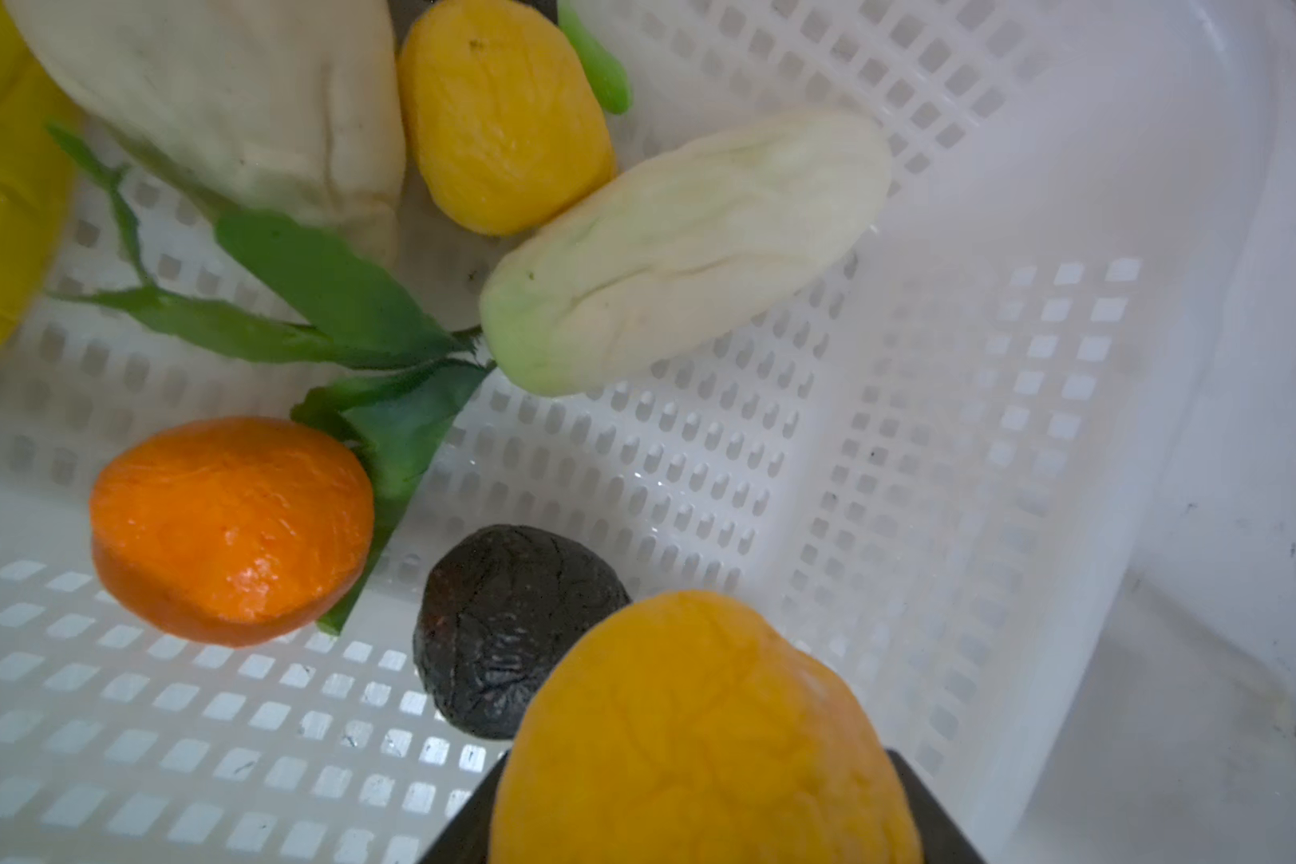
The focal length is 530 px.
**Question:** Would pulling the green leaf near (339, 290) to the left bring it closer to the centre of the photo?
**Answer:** no

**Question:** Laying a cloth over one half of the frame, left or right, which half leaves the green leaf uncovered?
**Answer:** right

